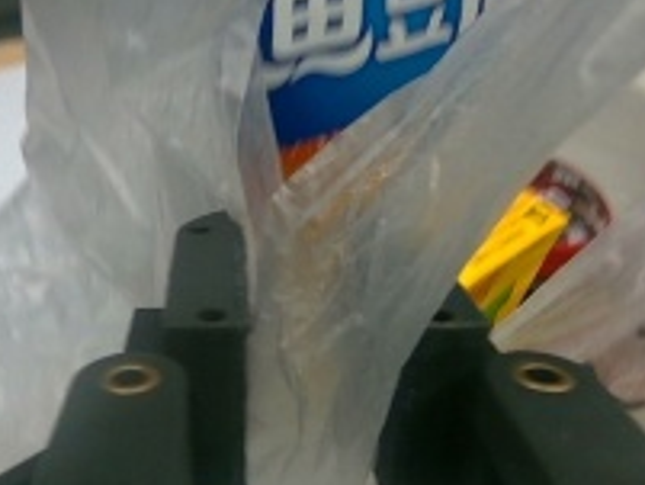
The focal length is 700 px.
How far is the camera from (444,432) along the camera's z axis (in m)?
0.09

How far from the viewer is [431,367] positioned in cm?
8.7

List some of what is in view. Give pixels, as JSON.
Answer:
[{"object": "clear plastic bag", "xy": [322, 277]}]

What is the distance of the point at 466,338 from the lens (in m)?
0.09

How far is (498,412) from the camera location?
0.247 ft

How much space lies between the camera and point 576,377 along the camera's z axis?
0.267ft
